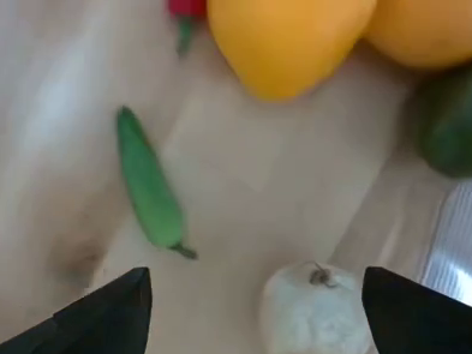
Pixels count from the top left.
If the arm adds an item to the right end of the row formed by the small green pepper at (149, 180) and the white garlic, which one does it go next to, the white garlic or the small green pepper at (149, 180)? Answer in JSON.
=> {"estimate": "the white garlic"}
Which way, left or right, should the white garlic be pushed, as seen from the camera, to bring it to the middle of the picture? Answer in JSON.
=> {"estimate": "left"}
